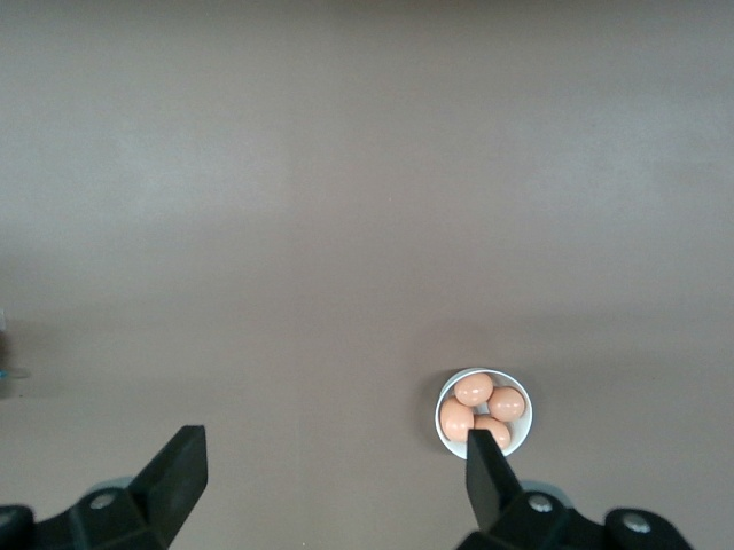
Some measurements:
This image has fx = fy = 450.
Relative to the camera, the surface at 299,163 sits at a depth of fifty-four centimetres.
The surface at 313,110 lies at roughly fifty-four centimetres from the camera.
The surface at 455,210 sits fifty-five centimetres from the camera.
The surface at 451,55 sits fifty-three centimetres from the camera.
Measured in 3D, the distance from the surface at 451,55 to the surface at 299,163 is twenty-two centimetres.
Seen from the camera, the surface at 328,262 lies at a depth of fifty-six centimetres.
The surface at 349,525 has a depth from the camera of sixty centimetres.
